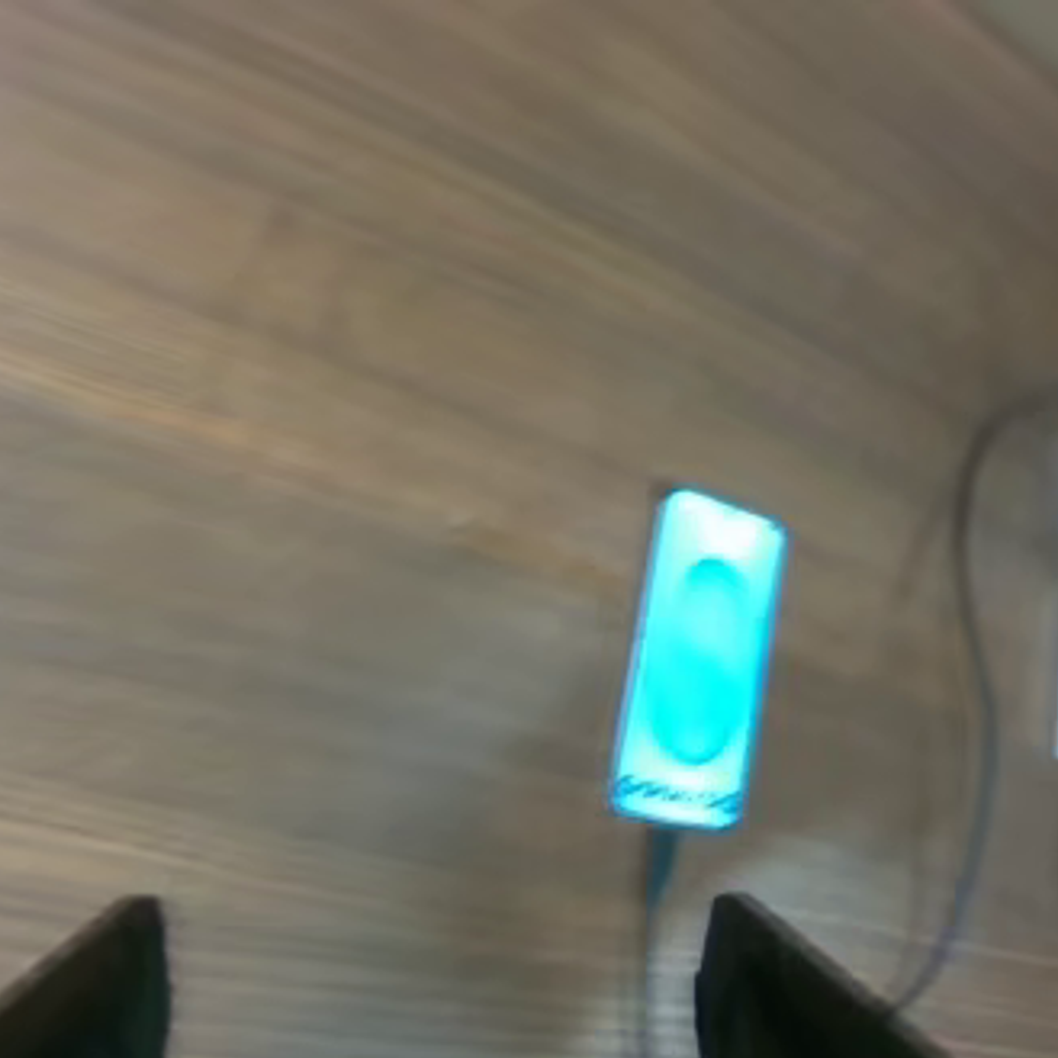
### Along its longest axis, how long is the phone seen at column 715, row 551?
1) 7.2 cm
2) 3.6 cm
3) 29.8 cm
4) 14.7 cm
4

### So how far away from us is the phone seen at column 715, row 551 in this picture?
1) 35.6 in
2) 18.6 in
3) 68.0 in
2

